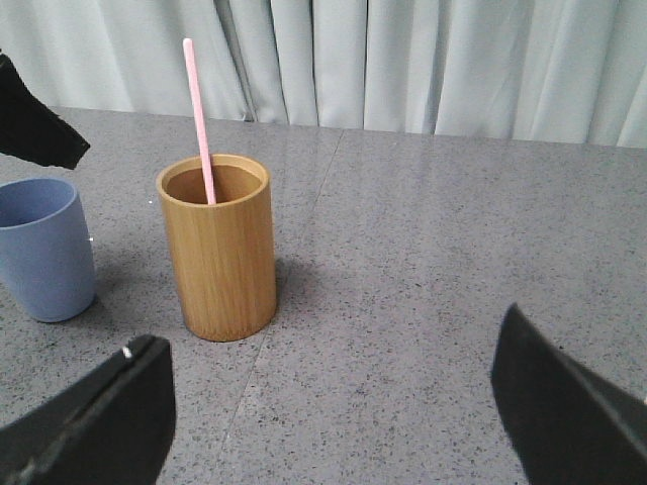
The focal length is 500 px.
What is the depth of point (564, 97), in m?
0.694
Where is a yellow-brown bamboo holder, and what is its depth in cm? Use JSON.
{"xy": [220, 243], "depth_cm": 34.9}
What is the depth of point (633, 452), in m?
0.067
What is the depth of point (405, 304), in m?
0.444
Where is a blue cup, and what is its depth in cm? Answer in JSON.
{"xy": [45, 250], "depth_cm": 37.7}
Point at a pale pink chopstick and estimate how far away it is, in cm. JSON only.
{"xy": [189, 56], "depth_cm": 35.1}
